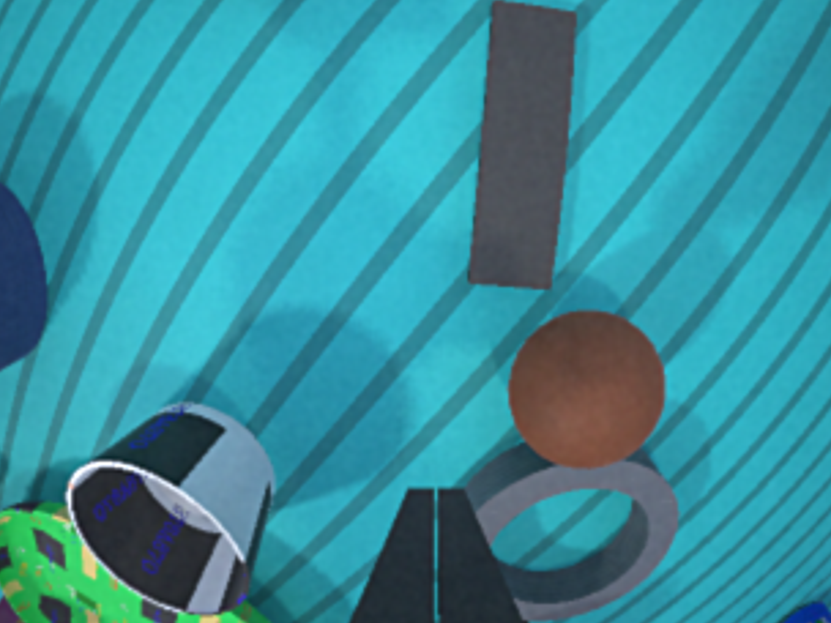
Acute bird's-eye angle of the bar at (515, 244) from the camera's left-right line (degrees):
86 deg
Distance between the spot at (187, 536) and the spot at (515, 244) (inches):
8 inches
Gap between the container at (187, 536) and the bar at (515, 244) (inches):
5 inches
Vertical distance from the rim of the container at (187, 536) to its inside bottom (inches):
2 inches
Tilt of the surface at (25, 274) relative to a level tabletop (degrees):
90 deg
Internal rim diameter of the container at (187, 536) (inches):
3 inches
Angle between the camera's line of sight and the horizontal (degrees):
73 deg
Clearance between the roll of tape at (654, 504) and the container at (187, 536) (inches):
3 inches
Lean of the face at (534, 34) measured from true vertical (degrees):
90 deg
